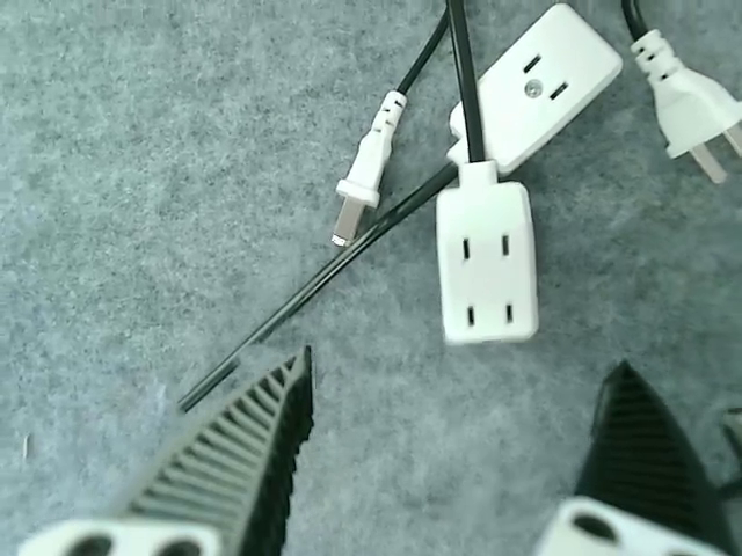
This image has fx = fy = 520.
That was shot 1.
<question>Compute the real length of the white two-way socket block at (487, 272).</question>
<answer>2 in</answer>
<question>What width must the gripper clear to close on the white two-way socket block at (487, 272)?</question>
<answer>1 in</answer>
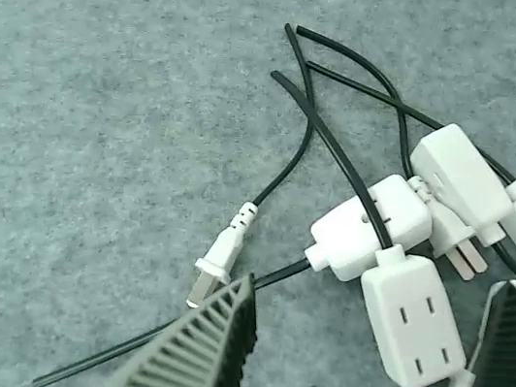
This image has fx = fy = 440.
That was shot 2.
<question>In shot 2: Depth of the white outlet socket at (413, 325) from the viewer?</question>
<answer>6 in</answer>
